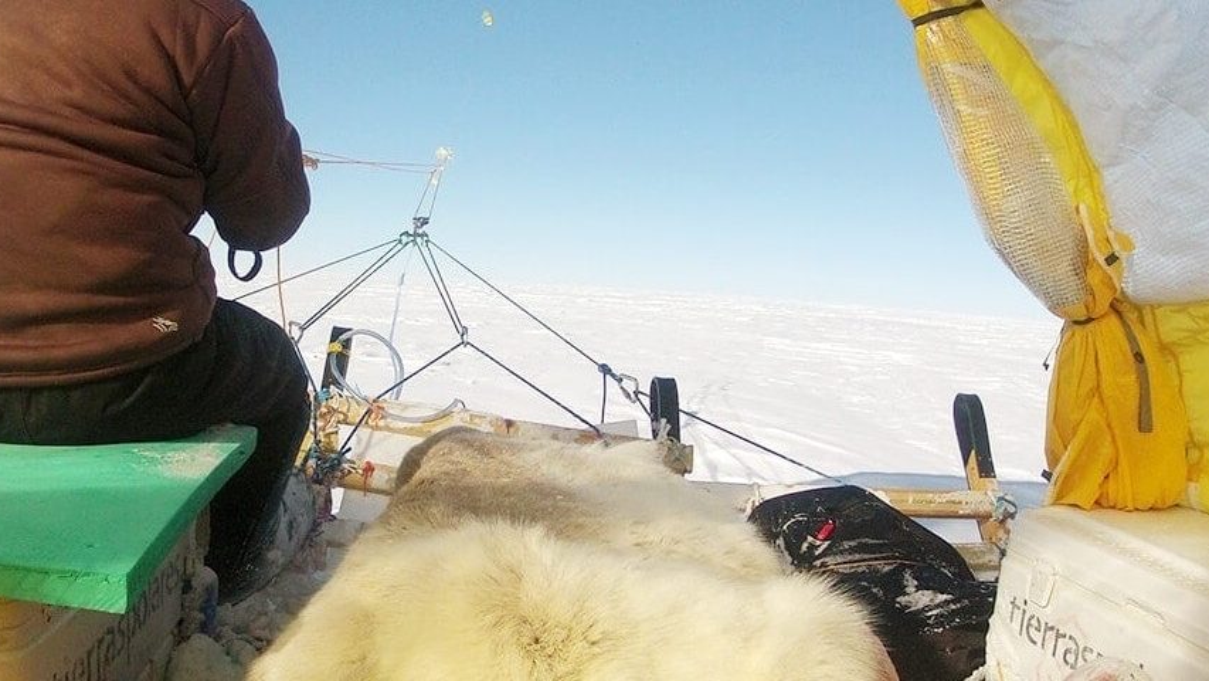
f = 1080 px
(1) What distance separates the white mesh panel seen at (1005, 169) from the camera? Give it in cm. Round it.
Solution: ~132 cm
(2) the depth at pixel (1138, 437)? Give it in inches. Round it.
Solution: ~51 in
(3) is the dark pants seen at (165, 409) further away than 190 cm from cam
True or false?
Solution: false
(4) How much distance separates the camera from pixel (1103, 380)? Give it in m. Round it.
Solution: ~1.32 m
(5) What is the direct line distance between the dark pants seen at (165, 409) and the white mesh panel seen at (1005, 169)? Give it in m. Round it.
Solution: ~1.09 m
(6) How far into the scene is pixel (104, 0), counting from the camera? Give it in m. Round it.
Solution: ~1.30 m
